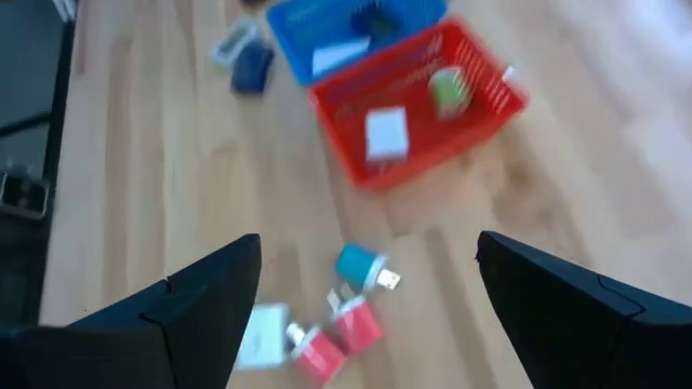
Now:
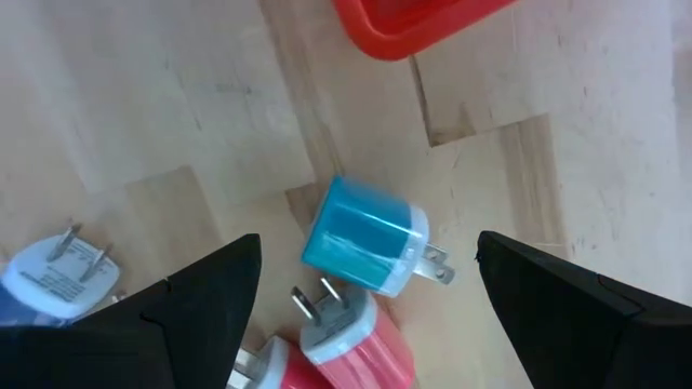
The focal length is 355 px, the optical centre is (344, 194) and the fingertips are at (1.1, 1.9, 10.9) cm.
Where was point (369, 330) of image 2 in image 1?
[360, 302]
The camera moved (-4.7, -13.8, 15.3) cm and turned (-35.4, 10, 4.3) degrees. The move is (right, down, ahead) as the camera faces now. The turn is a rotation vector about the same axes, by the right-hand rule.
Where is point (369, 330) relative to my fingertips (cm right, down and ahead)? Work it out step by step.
Same point in image 1: (360, 302)
Lens distortion: small
Corrected for the turn = (360, 302) rotated by (35.4, -10, -4.3) degrees = (295, 76)
Parallax in y = 76 − 330 = -254 px
Pixels from centre = 76 − 194 = -118 px
Depth = (focal length × move down − pixels from centre × move ahead) ÷ parallax = (355 × (-13.8) − (-118) × 15.3) ÷ (-254) = (-4899 − (-1805.4)) ÷ (-254) = -3093.6 ÷ (-254) = 12.2 cm
Right of the camera = (x − centre x) × depth ÷ focal length = (369 − 344) × 12.2 ÷ 355 = 0.9 cm
Down from the camera = (y − centre y) × depth ÷ focal length = (330 − 194) × 12.2 ÷ 355 = 4.7 cm
From the fingertips = (right, down, depth) − fingertips = (0.9, 4.7, 12.2) − (1.1, 1.9, 10.9) = (-0.2, 2.8, 1.3) cm
Between the fingers? no
